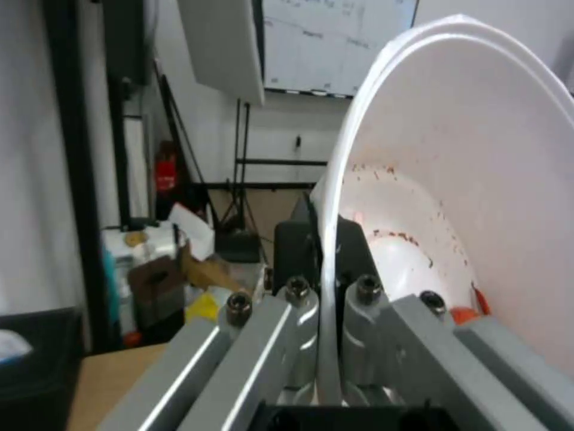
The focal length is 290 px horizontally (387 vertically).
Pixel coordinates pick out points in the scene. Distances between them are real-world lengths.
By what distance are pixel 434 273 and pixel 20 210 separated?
2.102 ft

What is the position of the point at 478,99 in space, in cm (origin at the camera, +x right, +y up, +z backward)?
(13.5, 6.3, -20.2)

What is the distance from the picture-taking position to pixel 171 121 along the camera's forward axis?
2.417m

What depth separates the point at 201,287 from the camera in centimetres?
177.8

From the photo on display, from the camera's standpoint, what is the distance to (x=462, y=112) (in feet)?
0.684

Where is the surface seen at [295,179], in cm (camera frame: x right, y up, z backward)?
(10.2, 31.8, -320.7)

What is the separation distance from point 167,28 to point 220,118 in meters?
0.704

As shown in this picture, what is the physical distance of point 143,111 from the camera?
165.6 cm

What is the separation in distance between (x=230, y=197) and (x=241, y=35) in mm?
1705

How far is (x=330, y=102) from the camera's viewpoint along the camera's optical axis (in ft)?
9.879

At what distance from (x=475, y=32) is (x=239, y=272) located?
6.121 ft

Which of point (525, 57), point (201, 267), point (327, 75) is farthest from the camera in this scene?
point (327, 75)

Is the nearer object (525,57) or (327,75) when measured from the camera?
(525,57)

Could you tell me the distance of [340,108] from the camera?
307.2 centimetres

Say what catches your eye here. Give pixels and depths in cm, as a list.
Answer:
- bowl (478, 180): 23.0 cm

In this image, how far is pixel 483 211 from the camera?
23.3cm

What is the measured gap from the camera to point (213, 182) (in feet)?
9.841

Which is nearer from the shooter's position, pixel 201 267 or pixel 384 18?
pixel 201 267
